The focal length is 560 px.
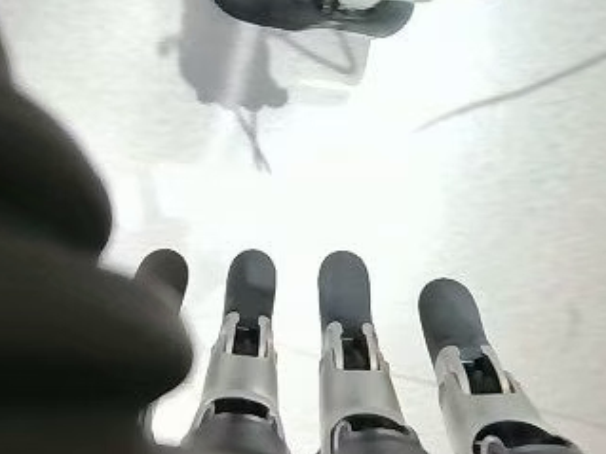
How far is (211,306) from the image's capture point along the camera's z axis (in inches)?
21.68

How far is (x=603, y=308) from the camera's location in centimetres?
57.2

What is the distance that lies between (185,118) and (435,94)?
22.9cm

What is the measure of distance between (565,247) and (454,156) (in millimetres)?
136

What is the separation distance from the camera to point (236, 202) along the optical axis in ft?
1.765

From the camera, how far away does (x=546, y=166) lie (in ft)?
1.802

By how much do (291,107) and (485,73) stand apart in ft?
0.570

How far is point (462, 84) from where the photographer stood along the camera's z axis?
1.757 ft

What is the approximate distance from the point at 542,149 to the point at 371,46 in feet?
0.595

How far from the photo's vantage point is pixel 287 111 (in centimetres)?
52.9

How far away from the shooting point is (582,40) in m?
0.535

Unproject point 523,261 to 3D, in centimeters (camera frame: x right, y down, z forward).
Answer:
(20.6, 3.3, 56.2)

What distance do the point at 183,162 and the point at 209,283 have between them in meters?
0.121

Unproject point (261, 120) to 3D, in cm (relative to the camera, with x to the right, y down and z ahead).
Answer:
(-4.0, -9.9, 52.9)

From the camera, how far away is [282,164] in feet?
1.757

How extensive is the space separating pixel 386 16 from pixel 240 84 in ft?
0.450

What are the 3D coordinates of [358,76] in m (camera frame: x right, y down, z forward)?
(0.048, -0.135, 0.529)

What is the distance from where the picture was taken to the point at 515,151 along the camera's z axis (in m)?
0.546
